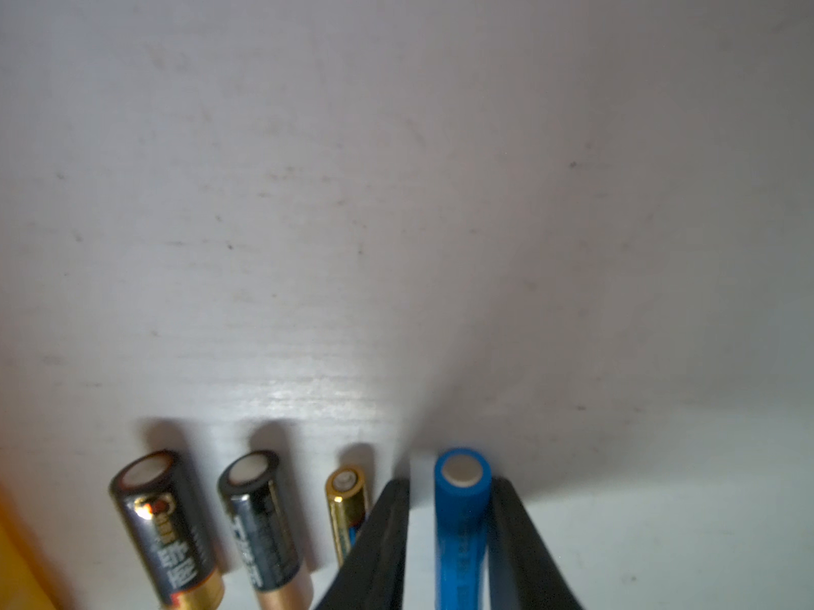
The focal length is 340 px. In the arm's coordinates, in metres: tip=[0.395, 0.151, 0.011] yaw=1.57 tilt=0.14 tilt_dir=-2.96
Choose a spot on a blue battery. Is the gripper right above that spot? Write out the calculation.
Blue battery: at (461, 522)
Spot straight below the gripper: (442, 498)
Error right in the image ≈ 0.005 m
Error up in the image ≈ 0.006 m (measured parallel to the ground, though from here the point appears below the landing spot)
Image right, in the arm's axes = (cos(yaw), sin(yaw)) = (cos(1.57), sin(1.57)) = (0.001, 1.000)
Image up, in the arm's axes = (-sin(yaw), cos(yaw)) = (-1.000, 0.001)
Move = error right * image right + error up * image up = 0.005 * (0.001, 1.000) + 0.006 * (-1.000, 0.001) = (-0.006, 0.005) m
Target = tip + move = (0.395, 0.151) + (-0.006, 0.005) = (0.389, 0.156) m
Distance to move = sqrt((-0.006)^2 + 0.005^2) = 0.008 m
Lined up (within 0.02 m)? 0.008 < 0.02, so yes
